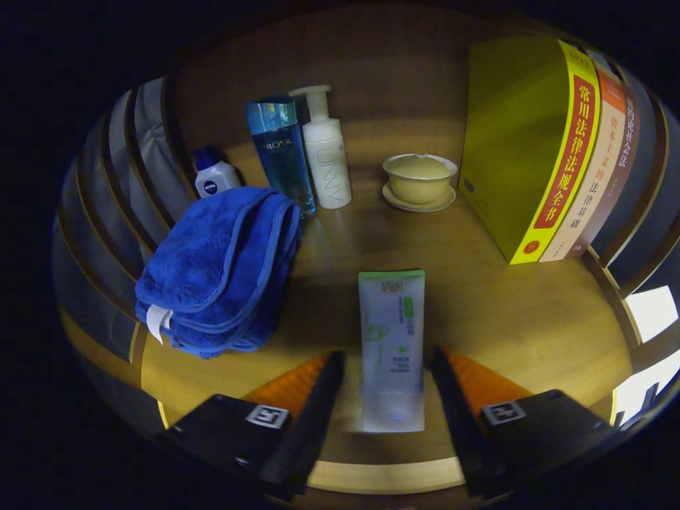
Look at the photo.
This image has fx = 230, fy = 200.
straight-line distance the surface at (367,136) to the surface at (289,141):
10.7 cm
the surface at (350,343) z distance from camera:
17.2 cm
the surface at (292,197) to the surface at (526,381) straight line:
32.8 cm
farther from camera (the surface at (526,381) vs the surface at (289,141)):
the surface at (289,141)
the surface at (443,105) distance to camera:
21.4 cm
